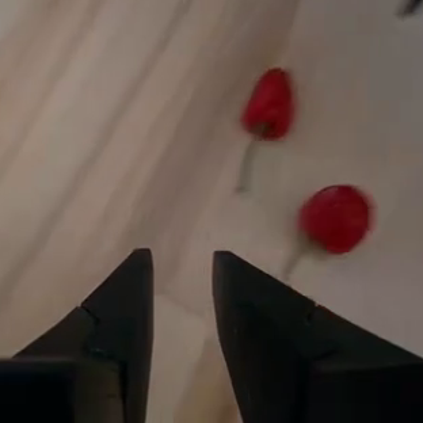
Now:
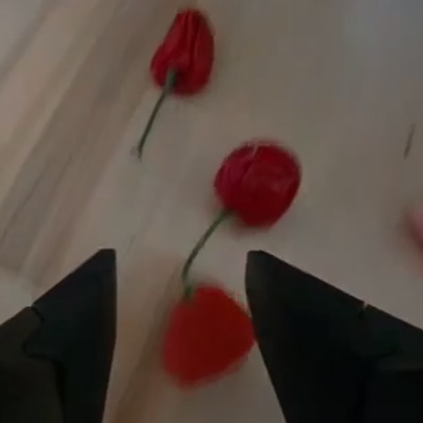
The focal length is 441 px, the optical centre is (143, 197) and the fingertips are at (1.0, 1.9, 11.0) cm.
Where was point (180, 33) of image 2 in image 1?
[270, 90]
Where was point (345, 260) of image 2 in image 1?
[405, 282]
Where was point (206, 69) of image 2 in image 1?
[290, 120]
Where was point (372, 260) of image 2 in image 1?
out of view
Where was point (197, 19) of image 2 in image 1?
[282, 77]
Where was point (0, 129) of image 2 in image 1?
[119, 164]
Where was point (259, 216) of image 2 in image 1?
[337, 244]
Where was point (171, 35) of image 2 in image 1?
[259, 93]
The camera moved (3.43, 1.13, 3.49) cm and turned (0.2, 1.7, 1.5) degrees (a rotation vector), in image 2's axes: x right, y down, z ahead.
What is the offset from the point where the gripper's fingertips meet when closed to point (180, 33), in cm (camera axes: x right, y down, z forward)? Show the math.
Same point in image 1: (270, 90)
Lens distortion: small
Without the rotation = (270, 90) rotated by (-0.2, -1.7, -1.5) degrees = (253, 89)
Parallax in x = 253 - 180 = 73 px
Pixels from centre = 253 - 143 = 110 px
Depth = (focal length · move right - pixels from centre · move ahead) / parallax = (441 · 3.43 - 110 · 3.49) / 73 = (1512.63 - 383.9) / 73 = 1128.73 / 73 = 15.5 cm
Right of the camera = (x - centre x) · depth / focal length = (180 - 143) · 15.5 / 441 = 1.3 cm
Down from the camera = (y - centre y) · depth / focal length = (33 - 197) · 15.5 / 441 = -5.8 cm
From the fingertips = (right, down, depth) - fingertips = (1.3, -5.8, 15.5) - (1.0, 1.9, 11.0) = (0.3, -7.7, 4.5) cm
Would closing now pinch that exact spot? no
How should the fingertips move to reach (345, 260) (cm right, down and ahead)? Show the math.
Same point in image 1: (405, 282)
Lens distortion: small
Without the rotation = (405, 282) rotated by (-0.2, -1.7, -1.5) degrees = (390, 276)
Parallax in x = 390 - 345 = 45 px
Pixels from centre = 390 - 143 = 247 px
Depth = (focal length · move right - pixels from centre · move ahead) / parallax = (441 · 3.43 - 247 · 3.49) / 45 = (1512.63 - 862.03) / 45 = 650.6 / 45 = 14.5 cm
Right of the camera = (x - centre x) · depth / focal length = (345 - 143) · 14.5 / 441 = 6.6 cm
Down from the camera = (y - centre y) · depth / focal length = (260 - 197) · 14.5 / 441 = 2.1 cm
From the fingertips = (right, down, depth) - fingertips = (6.6, 2.1, 14.5) - (1.0, 1.9, 11.0) = (5.6, 0.2, 3.5) cm
Would closing now pinch that exact spot? no
